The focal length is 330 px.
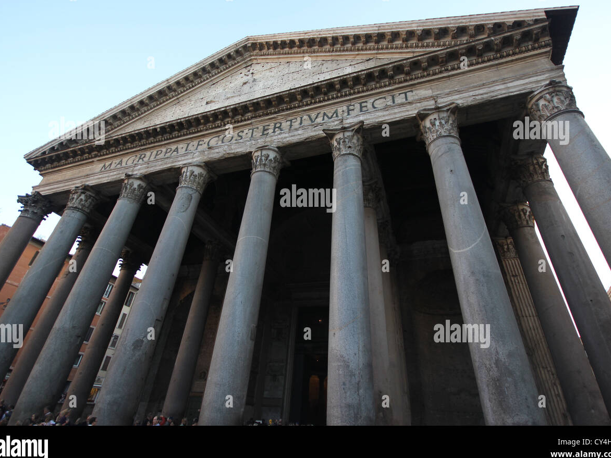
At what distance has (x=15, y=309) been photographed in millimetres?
9238

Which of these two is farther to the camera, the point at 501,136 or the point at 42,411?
the point at 501,136

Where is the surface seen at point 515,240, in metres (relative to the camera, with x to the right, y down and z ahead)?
(6.26, 0.35, 9.89)

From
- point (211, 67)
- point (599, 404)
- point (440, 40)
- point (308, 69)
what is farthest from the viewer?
point (211, 67)

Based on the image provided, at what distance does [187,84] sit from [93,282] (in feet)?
26.7

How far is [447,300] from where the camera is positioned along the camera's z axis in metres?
13.1

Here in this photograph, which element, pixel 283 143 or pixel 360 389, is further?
pixel 283 143

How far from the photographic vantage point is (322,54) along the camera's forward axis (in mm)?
10698

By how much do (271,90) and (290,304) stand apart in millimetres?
8787

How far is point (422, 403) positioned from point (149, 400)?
1118 centimetres

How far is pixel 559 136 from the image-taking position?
636 cm

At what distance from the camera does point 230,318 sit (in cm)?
669

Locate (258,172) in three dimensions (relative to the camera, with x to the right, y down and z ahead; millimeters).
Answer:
(-1245, -1490, 8773)

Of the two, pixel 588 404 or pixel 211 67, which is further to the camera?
pixel 211 67

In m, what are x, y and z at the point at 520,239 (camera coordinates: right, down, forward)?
(6.27, 0.30, 9.67)

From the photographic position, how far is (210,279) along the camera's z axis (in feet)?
42.5

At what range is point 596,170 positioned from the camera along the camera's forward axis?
574cm

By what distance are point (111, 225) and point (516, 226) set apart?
469 inches

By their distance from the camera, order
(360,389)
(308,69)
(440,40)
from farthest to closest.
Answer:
(308,69) → (440,40) → (360,389)

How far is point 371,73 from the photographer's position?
344 inches

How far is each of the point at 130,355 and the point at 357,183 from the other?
6123 mm

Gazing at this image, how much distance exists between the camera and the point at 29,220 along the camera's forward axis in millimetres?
11831

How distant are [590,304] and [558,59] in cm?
587
